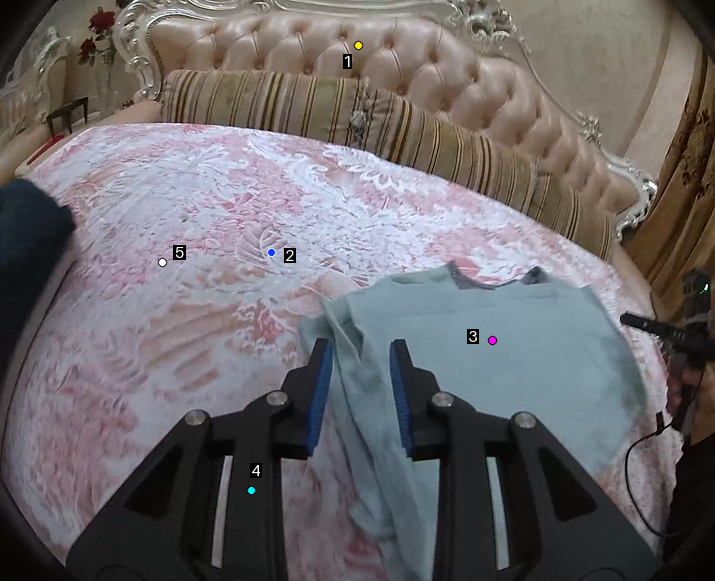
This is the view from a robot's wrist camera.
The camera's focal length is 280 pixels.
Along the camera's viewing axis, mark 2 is 20.4 centimetres out.
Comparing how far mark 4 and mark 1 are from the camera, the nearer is mark 4.
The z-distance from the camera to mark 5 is 16.6 centimetres.
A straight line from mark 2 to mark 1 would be 71.6 centimetres long.
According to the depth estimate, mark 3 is 19.7 centimetres from the camera.
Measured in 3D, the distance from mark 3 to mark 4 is 19.9 centimetres.
